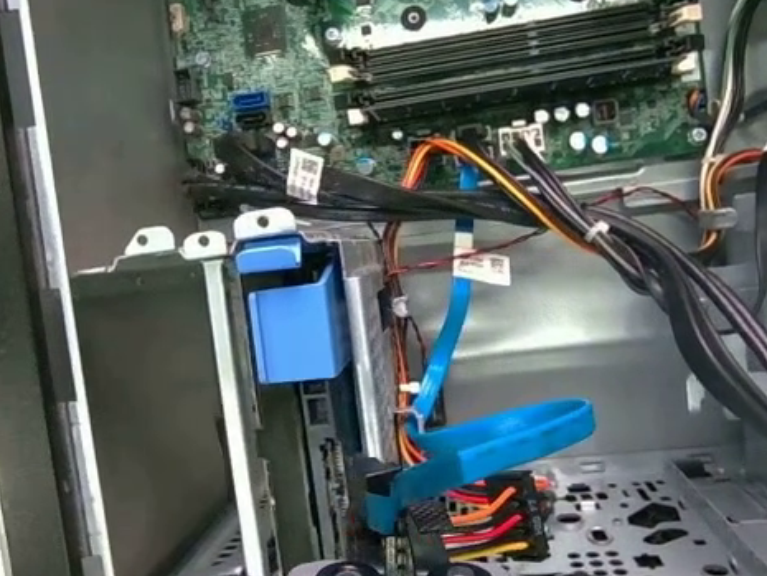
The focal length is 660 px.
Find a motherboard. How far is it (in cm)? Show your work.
Position in the image: (360, 17)
Edges: (172, 28), (698, 28)
Apparent span = 698 - 172 = 526 px
Physical span ≈ 24.4 cm
Depth = focal length × physical span / apparent span = 660 × 24.4 / 526 = 30.6 cm
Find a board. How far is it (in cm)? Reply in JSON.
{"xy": [246, 40], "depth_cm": 32.2}
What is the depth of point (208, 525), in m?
0.296
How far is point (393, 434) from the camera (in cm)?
24.0
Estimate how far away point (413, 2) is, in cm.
30.8
